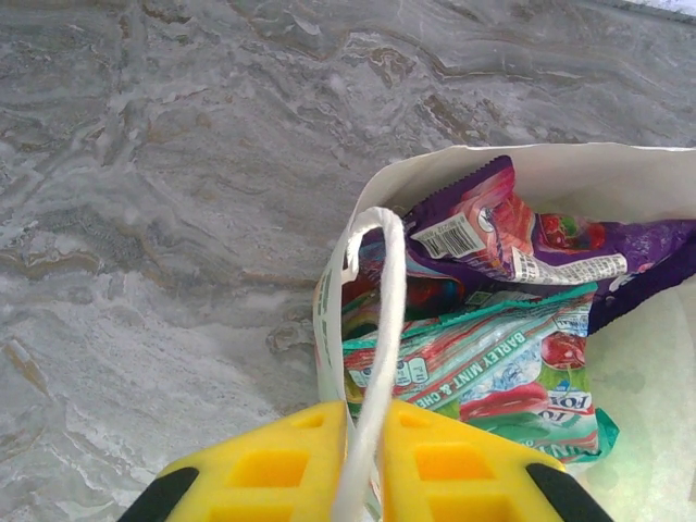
Comparing how far the purple packet at 511,234 and the spot at pixel 593,127 are from the camera, the nearer is the purple packet at 511,234.
Comparing how far the teal-green packet at 489,370 and the spot at pixel 64,173 are from the camera, the nearer is the teal-green packet at 489,370.
Comparing how far the spot at pixel 464,89 and the spot at pixel 104,297 are from the camera, the nearer is the spot at pixel 104,297.
Comparing how far the spot at pixel 12,325 and the spot at pixel 258,477 are from the camera, the nearer is the spot at pixel 258,477.
The spot at pixel 102,290 appears at a camera distance of 13.6 inches.
The direct distance between the teal-green packet at 489,370 and the purple packet at 511,234 works out to 2.6 inches.
